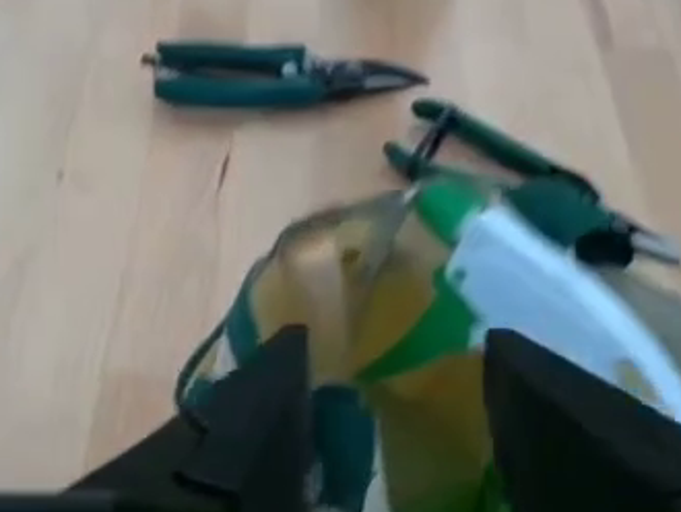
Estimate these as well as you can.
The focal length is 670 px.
(1) Using clock directions with 12 straight ahead, is the green handle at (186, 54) nearer 3 o'clock or 9 o'clock for someone in front of the camera facing it?
Solution: 3 o'clock
(2) Splitting the image down the middle and listing items per half, on which half's list, right or left, does the green handle not appear?
Solution: Right
